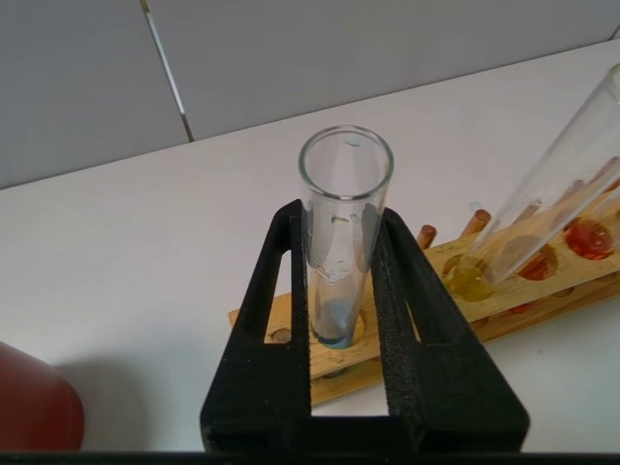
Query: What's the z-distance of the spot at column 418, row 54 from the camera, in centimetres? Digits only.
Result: 34.2
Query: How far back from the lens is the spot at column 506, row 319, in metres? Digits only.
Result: 0.250
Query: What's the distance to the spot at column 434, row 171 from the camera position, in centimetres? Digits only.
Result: 32.5
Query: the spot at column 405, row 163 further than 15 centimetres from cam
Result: yes
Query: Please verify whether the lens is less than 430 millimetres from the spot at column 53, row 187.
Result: yes
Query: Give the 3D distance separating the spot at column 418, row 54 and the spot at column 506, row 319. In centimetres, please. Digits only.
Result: 22.0
